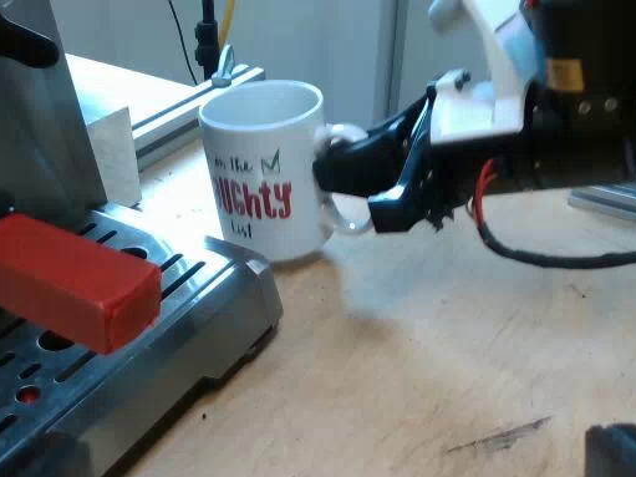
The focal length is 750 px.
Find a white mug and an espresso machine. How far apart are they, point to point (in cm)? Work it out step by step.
White mug: at (264, 168), depth ≈ 46.1 cm
Espresso machine: at (3, 112), depth ≈ 38.9 cm
Gap in the image plane ≈ 12.9 cm
Depth gap = 46.1 - 38.9 = 7.2 cm
Total distance = sqrt(gap in the image plane^2 + depth gap^2) = sqrt(12.9^2 + 7.2^2) = 14.8 cm
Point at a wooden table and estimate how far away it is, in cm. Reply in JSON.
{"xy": [438, 411], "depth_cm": 41.8}
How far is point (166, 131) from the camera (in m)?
0.64
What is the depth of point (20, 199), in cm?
42.0
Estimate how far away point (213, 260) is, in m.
0.43
